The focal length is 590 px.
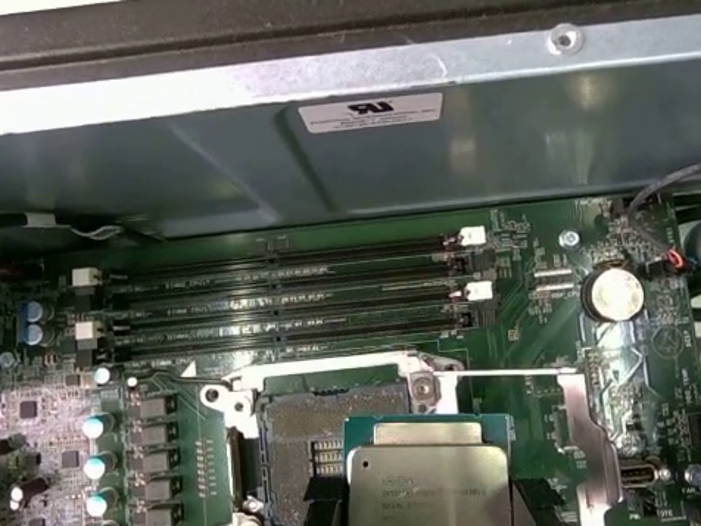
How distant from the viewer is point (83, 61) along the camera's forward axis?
0.295 feet

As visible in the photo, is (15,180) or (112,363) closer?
(15,180)

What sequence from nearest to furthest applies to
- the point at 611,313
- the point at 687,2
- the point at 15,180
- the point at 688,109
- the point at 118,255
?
the point at 687,2
the point at 688,109
the point at 15,180
the point at 611,313
the point at 118,255

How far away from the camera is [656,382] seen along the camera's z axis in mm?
218

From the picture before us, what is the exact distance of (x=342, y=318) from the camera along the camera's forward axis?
23.0 centimetres

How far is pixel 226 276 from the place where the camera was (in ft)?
0.778

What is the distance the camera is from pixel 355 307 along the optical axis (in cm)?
23.0

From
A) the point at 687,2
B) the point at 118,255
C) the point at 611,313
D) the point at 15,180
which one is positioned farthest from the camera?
the point at 118,255

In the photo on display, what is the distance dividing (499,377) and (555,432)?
0.097ft

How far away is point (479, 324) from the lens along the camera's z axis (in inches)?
8.20

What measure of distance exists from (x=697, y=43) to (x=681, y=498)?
0.193 m

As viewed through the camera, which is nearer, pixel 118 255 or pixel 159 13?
pixel 159 13

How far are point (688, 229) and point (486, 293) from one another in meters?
0.104

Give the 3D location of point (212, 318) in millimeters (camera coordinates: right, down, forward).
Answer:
(-54, 22, 235)

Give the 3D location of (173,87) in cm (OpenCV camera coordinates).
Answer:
(-2.6, -2.6, 8.8)

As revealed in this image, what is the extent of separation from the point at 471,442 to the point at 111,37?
123mm

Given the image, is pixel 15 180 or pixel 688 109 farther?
pixel 15 180

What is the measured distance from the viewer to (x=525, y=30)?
84mm

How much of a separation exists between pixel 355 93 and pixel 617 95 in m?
0.063

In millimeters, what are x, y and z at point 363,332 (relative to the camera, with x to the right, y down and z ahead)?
(5, 27, 229)

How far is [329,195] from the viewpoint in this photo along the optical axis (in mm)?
194

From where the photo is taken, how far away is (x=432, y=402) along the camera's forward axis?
21.9cm

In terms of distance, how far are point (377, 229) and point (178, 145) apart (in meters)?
0.111
